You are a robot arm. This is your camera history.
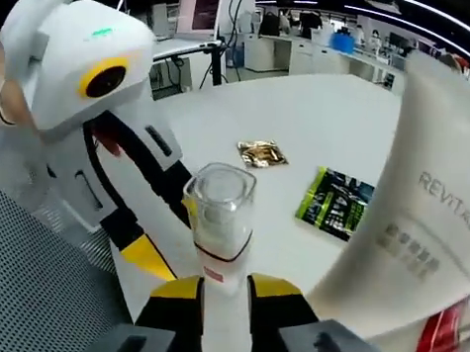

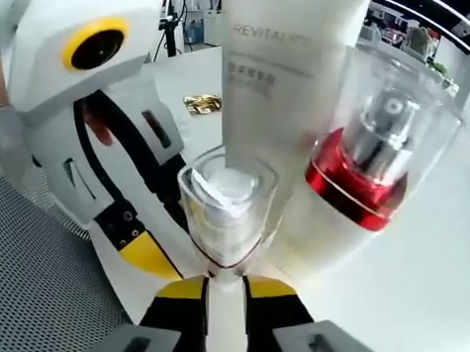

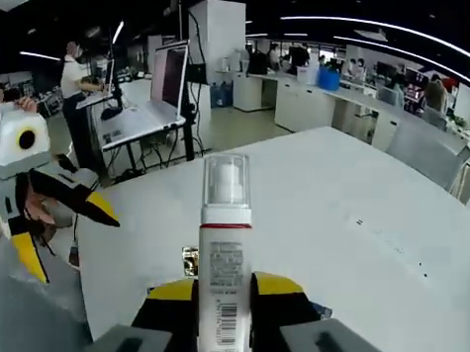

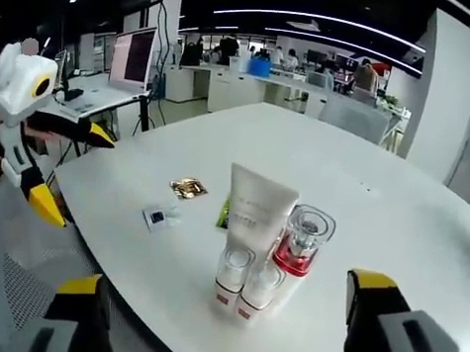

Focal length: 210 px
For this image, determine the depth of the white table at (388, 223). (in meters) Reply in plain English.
Somewhere near 0.402 m.
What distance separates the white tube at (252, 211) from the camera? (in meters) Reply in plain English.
Depth: 0.174 m.
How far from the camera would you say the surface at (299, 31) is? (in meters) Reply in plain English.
I'd estimate 4.243 m.
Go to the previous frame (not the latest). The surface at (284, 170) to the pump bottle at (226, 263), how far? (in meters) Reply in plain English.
Approximately 0.551 m.
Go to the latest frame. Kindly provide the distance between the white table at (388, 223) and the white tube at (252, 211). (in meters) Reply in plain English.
approx 0.438 m
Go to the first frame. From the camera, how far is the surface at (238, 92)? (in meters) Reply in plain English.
Looks like 0.526 m.
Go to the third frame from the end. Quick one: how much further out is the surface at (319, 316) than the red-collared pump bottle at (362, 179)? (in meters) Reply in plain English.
0.074 m more distance.
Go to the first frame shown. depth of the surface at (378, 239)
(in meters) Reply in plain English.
Somewhere near 0.049 m.
